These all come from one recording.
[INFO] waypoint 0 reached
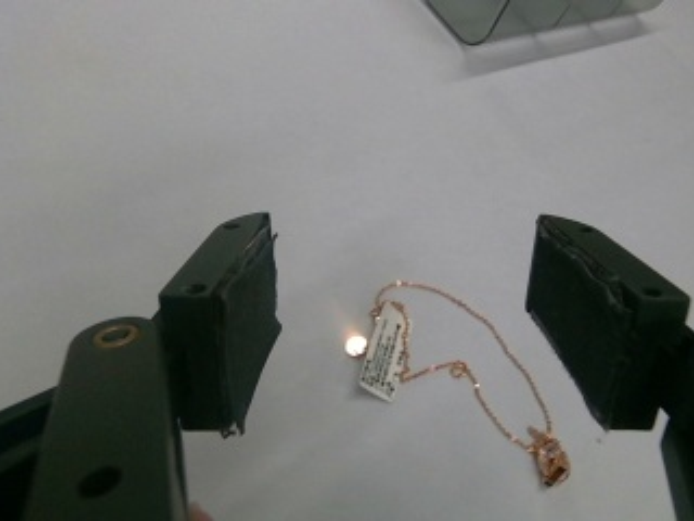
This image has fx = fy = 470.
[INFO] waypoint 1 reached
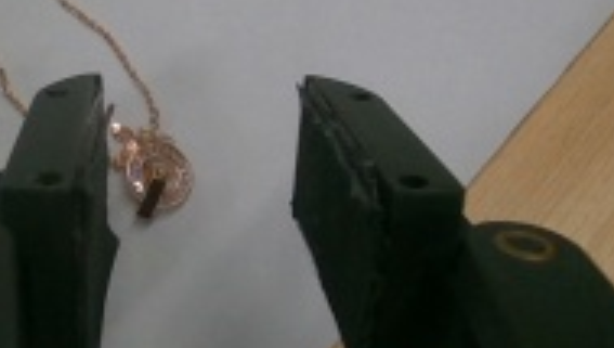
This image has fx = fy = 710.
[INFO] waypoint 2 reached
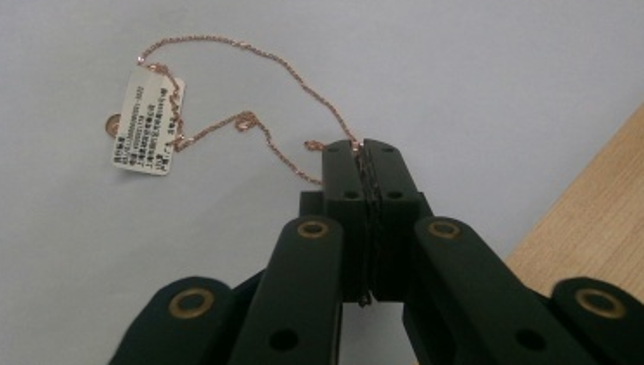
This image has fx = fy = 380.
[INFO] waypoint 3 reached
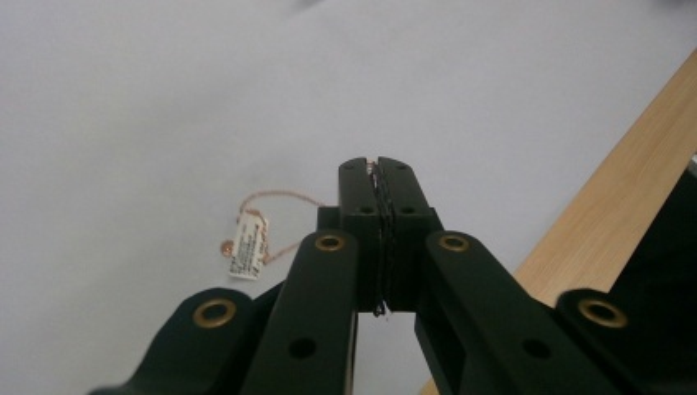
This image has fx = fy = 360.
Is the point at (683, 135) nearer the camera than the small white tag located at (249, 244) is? No
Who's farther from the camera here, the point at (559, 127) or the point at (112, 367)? The point at (559, 127)
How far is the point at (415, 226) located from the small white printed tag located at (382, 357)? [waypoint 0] 5.8 centimetres
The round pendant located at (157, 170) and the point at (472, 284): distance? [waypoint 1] 6.5 centimetres
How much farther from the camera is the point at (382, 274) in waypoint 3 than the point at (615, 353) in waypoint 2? 4.2 centimetres
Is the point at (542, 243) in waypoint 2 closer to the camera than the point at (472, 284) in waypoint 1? No
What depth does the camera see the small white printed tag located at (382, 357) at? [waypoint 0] 15.1 centimetres
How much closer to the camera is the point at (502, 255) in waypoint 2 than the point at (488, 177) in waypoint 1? 5.2 centimetres
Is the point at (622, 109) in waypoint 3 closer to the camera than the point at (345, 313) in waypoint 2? No
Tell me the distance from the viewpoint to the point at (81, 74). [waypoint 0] 17.9 centimetres
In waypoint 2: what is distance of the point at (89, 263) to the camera 10.0 centimetres
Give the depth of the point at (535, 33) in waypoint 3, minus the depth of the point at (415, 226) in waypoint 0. 8.6 centimetres
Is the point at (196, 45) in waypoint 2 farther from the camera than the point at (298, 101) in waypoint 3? No
